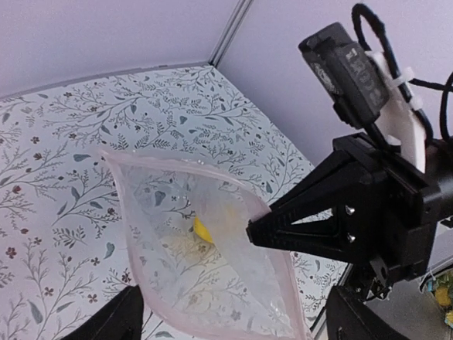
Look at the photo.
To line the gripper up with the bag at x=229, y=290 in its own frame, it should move 0.009m left and 0.259m down.
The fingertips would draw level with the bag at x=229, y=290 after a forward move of 0.207m.
